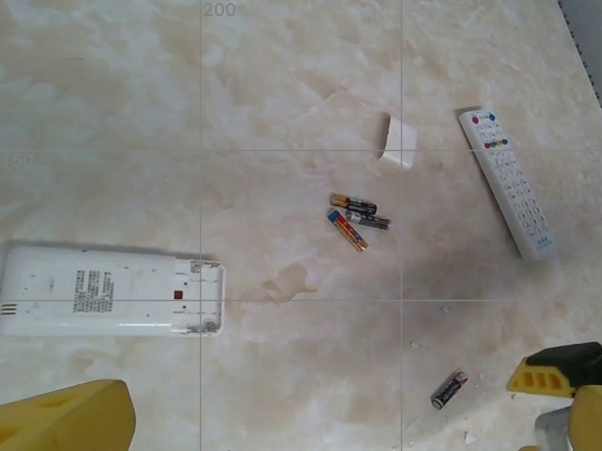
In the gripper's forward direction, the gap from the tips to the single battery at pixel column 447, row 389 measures 22.5 cm.
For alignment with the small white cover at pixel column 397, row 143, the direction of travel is right.
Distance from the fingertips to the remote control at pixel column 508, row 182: 44.2 cm.
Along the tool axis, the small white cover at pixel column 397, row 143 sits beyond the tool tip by 36.6 cm.
